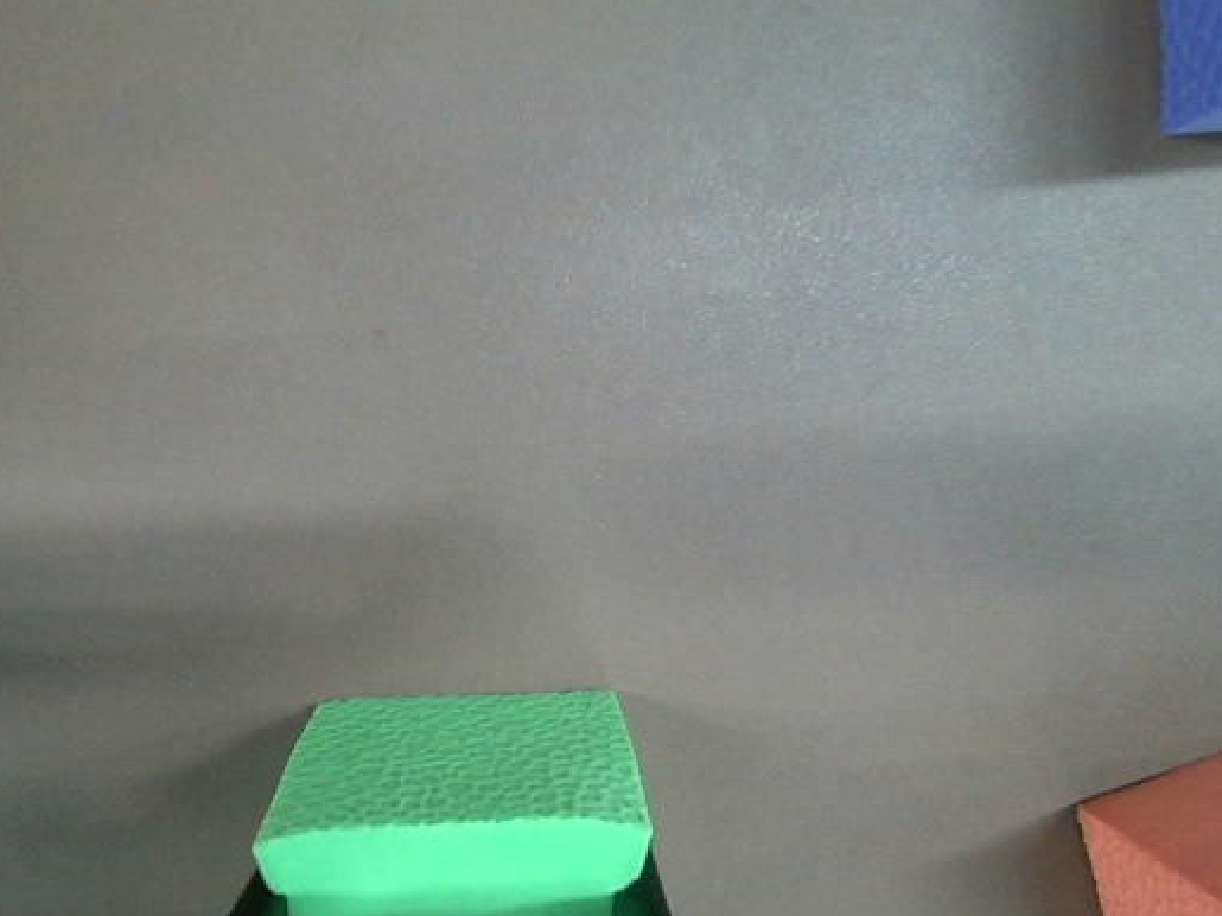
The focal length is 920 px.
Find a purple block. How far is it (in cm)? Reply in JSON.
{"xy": [1218, 10], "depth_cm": 16.2}
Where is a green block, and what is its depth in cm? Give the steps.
Position in the image: (449, 841)
Opposite edges: (290, 899), (611, 899)
Apparent size = 611 - 290 = 321 px
Actual size ≈ 4.7 cm
Depth = focal length * actual size / apparent size = 920 * 4.7 / 321 = 13.5 cm
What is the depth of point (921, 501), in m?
0.19
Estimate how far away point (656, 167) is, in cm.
17.7
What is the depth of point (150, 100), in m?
0.17
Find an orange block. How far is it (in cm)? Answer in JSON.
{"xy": [1182, 841], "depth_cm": 17.4}
